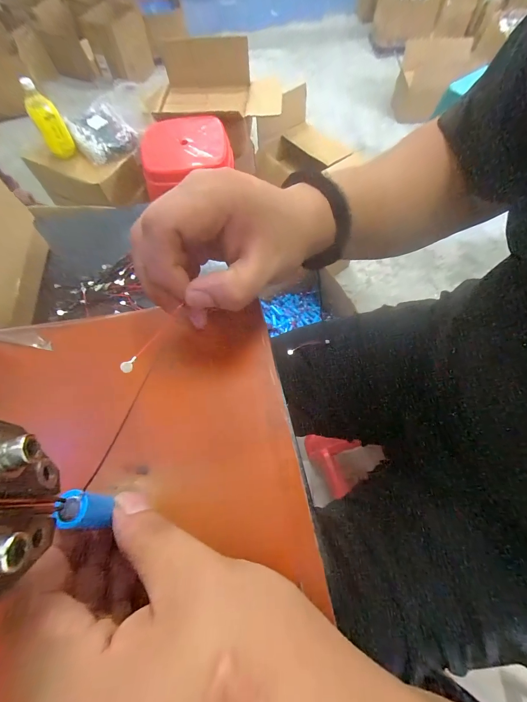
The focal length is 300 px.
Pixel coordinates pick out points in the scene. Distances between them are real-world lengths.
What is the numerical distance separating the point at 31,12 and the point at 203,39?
1.19 meters

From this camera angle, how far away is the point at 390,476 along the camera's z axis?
0.42 meters

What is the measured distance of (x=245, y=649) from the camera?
93mm

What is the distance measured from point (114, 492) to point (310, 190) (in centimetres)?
22.9

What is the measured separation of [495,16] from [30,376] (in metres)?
2.67

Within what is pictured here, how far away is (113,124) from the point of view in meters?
0.98

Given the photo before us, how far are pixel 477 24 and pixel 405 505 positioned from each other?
2620 millimetres

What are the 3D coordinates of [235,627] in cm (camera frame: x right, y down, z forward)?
(-0.9, 8.9, 9.8)

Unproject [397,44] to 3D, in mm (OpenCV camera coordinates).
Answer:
(812, -1855, 1825)

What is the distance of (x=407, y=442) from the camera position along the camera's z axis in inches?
16.88

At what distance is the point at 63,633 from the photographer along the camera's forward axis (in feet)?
0.29

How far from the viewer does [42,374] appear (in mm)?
196

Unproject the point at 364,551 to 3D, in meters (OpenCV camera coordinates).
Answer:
(0.125, 0.249, 0.378)

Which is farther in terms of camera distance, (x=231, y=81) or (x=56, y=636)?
(x=231, y=81)

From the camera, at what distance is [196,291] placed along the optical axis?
6.40 inches

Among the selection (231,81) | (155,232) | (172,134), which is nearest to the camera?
(155,232)

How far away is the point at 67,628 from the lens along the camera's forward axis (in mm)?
91

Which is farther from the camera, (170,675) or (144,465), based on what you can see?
(144,465)

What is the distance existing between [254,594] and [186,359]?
13.6 cm

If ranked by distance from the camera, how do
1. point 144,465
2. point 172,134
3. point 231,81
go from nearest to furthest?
point 144,465 → point 172,134 → point 231,81

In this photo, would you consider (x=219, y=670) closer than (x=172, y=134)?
Yes

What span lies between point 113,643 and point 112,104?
1.37 meters

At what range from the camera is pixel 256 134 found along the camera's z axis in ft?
4.22
